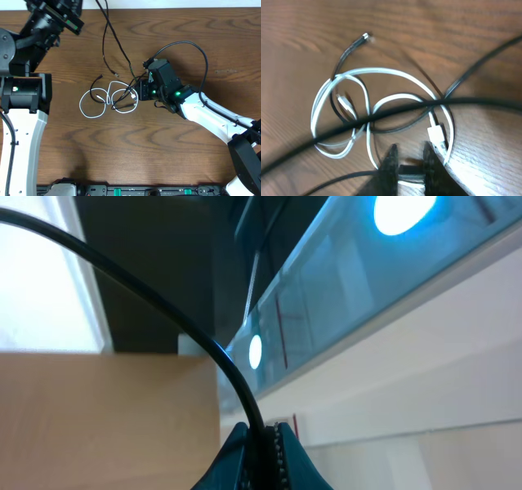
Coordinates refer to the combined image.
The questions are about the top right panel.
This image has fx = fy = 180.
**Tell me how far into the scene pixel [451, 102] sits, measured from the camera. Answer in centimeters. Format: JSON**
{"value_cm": 16.8}

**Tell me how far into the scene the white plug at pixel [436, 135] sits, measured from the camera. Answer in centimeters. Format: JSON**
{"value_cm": 17.3}

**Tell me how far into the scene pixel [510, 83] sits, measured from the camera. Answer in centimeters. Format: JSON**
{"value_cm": 14.0}

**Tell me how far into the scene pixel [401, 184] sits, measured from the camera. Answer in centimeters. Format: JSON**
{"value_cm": 19.2}

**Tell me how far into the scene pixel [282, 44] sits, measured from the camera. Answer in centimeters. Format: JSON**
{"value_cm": 37.5}

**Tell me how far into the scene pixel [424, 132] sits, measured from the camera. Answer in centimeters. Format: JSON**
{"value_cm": 18.2}

